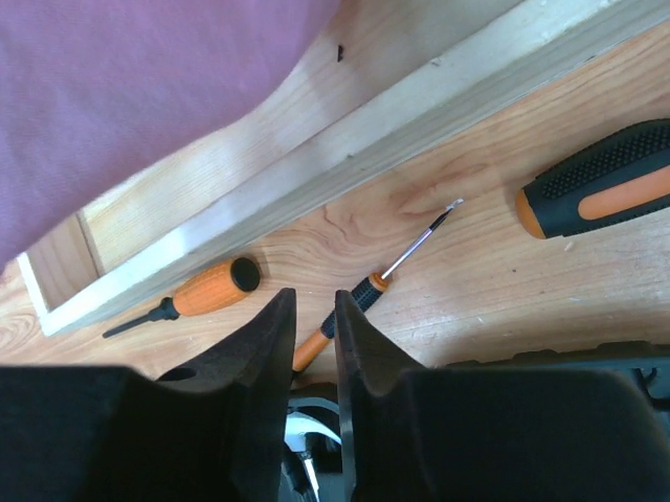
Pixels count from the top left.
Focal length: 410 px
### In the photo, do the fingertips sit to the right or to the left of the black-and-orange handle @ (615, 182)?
Left.

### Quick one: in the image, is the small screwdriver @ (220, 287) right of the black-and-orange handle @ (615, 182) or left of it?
Left.

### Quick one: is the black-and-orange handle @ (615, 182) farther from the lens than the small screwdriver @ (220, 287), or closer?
Closer.

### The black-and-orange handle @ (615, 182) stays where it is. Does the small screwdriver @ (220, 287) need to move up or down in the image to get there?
Up.

